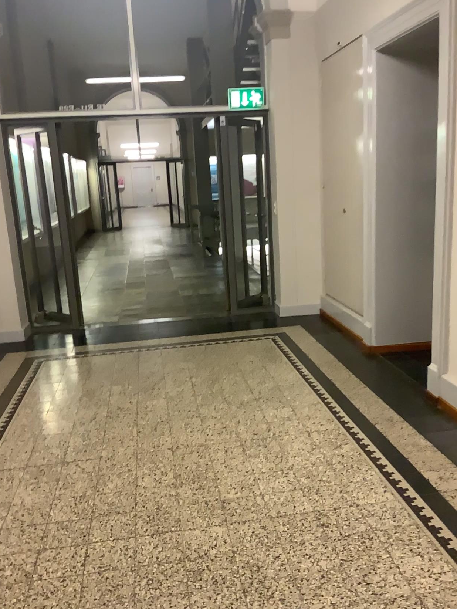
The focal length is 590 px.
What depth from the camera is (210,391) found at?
13.8 ft

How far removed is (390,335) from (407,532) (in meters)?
2.57

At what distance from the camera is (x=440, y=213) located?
11.2 ft

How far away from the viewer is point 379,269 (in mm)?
4712

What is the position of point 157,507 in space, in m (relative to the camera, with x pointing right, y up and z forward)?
(-0.33, -0.94, 2.75)

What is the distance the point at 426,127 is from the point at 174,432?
305 cm

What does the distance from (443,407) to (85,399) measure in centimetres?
239

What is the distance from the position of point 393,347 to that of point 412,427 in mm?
1512

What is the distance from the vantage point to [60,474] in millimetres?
3121

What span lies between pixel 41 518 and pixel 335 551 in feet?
4.37

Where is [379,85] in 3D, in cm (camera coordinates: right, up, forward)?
(113, 163, 439)

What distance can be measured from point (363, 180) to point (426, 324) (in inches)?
52.2

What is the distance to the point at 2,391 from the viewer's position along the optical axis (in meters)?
4.39

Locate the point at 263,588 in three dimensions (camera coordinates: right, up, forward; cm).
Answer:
(13, -105, 218)

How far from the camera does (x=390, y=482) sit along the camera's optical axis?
284 centimetres

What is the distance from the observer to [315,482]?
2896 millimetres

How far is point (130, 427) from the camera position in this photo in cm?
366

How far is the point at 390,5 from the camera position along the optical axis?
4010mm
